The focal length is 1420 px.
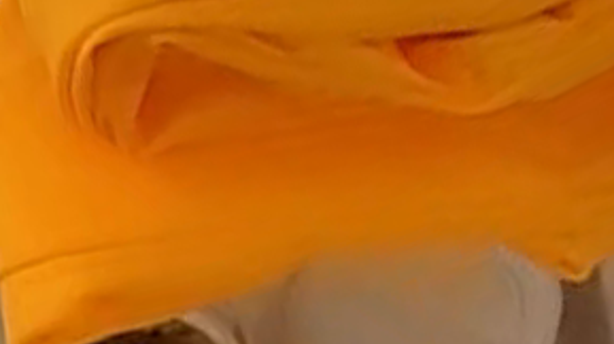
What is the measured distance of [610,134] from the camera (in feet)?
1.027

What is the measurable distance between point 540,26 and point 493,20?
11 millimetres

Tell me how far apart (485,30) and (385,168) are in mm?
35

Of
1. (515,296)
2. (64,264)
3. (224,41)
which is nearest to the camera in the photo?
(224,41)

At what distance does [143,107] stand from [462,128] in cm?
6.6

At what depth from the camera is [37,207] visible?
31.1cm

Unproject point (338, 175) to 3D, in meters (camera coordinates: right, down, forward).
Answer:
(0.007, 0.001, 0.298)

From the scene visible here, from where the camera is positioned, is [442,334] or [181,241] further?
[442,334]

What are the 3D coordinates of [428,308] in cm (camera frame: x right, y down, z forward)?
(5.4, 6.1, 63.3)

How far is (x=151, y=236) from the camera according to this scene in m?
0.301

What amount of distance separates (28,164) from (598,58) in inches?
4.99

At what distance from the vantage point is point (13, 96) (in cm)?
31.9

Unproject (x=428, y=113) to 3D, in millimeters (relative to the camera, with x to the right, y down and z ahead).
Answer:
(25, -12, 289)

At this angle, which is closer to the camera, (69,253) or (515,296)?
(69,253)

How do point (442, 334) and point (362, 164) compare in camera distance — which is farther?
point (442, 334)

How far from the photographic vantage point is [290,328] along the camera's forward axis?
63.9cm

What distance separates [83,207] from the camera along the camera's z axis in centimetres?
30.3

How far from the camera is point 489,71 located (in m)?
0.293

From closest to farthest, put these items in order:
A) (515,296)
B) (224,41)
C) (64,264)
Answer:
(224,41) → (64,264) → (515,296)

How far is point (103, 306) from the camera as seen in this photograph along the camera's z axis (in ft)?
1.013

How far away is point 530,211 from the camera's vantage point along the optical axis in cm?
31.4

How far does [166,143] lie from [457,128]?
0.062 m

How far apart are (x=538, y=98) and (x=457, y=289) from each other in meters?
0.334
